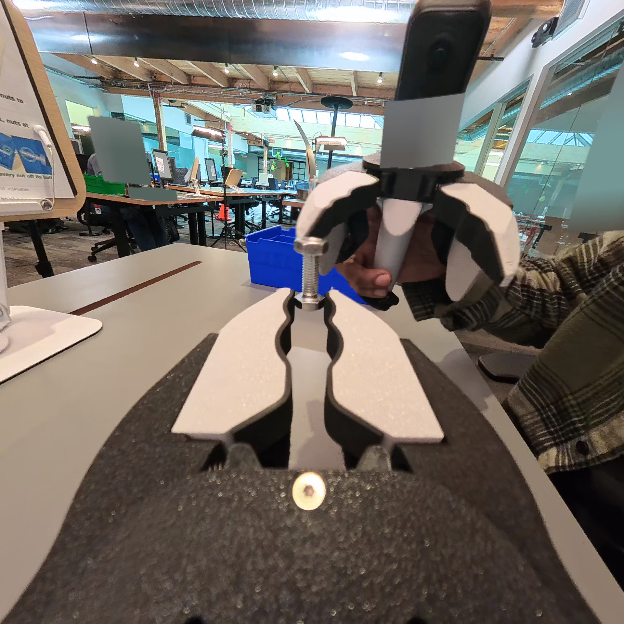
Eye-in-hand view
the depth at the blue plastic bin at 270,260? No need to be exact. Don't use digits.
Answer: five hundred forty-one millimetres
the depth at the silver hex nut at 308,302? No need to be exact. Don't use digits.
Answer: one hundred twenty-four millimetres
the depth at the grey table at 111,324? No need to be exact. Don't use digits.
Answer: three hundred seventy-five millimetres
the depth at the spot at 438,16? No need to be exact. Don't use digits.
Answer: one hundred forty-five millimetres
the depth at the spot at 610,362? No need to be exact. Don't use digits.
Answer: two hundred thirty-seven millimetres
the depth at the spot at 331,505? No need to be exact. Don't use digits.
Answer: forty-eight millimetres
Work out how far the spot at 539,15 is from the camera's viewpoint. No need to be exact. Don't use digits.
Answer: two thousand eight hundred five millimetres
What's the depth of the spot at 45,394 in this frame? No need to be exact. Don't use digits.
Answer: two hundred fifty-two millimetres
